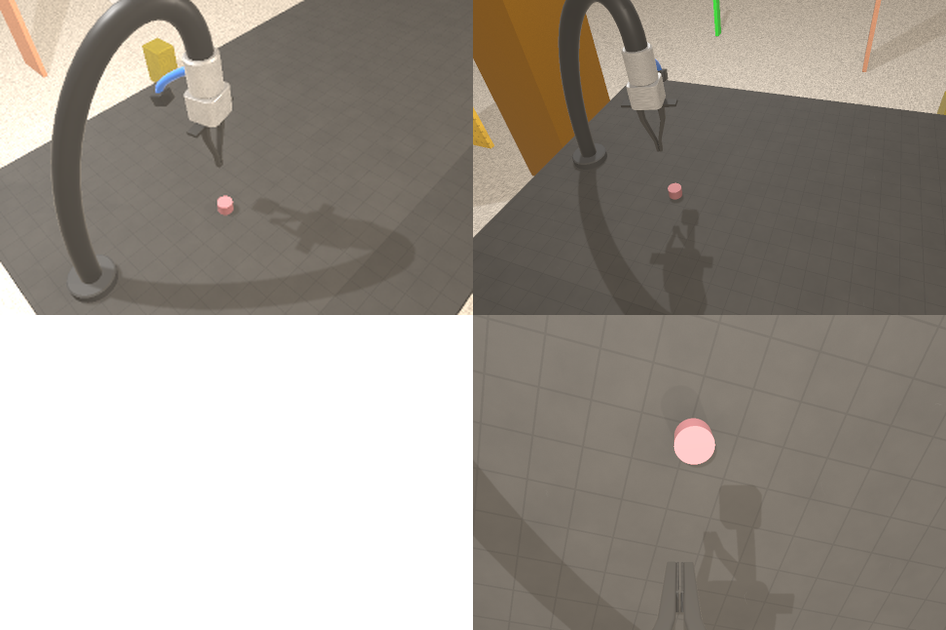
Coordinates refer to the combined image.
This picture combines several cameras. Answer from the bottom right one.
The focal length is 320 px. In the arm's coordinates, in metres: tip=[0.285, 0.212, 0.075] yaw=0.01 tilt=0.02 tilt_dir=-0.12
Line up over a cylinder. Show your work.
Cylinder: at (694, 441)
Spot straight below the gripper: (677, 449)
Error right in the image ≈ 0.013 m
Error up in the image ≈ 0.015 m
Image right, in the arm's axes = (cos(yaw), sin(yaw)) = (cos(0.01), sin(0.01)) = (1.000, 0.010)
Image up, in the arm's axes = (-sin(yaw), cos(yaw)) = (-0.010, 1.000)
Move = error right · image right + error up · image up = 0.013 · (1.000, 0.010) + 0.015 · (-0.010, 1.000) = (0.013, 0.015) m
New position = tip + move = (0.285, 0.212) + (0.013, 0.015) = (0.298, 0.227) m
Length of the move = √(0.013² + 0.015²) = 0.01985 m
Already lined up (within 0.02 m)? 0.01985 < 0.02, so yes
